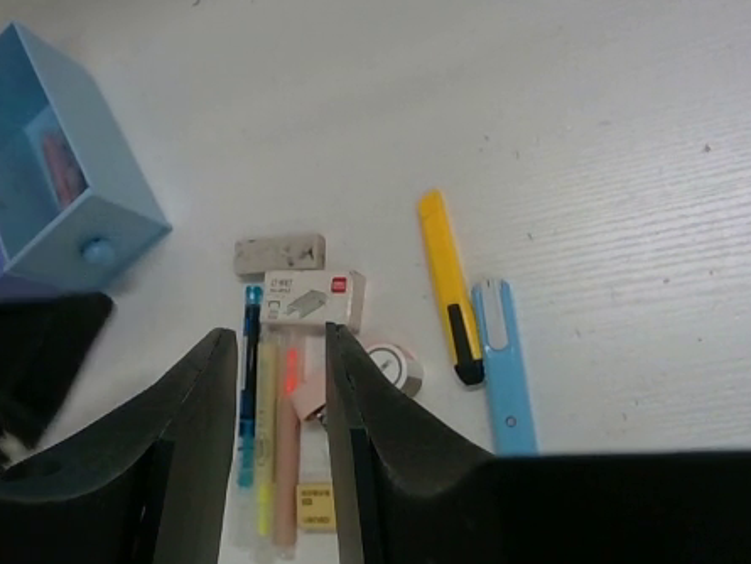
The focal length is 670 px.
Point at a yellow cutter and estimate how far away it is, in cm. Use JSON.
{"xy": [448, 284], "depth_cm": 33.3}
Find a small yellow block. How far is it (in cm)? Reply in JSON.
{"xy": [316, 509], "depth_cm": 33.2}
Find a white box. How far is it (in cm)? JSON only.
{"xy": [318, 294], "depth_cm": 35.6}
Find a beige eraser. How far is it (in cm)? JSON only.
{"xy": [279, 252], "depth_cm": 37.9}
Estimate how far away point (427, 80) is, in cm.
37.5
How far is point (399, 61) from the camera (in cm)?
38.7
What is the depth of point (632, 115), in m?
0.321
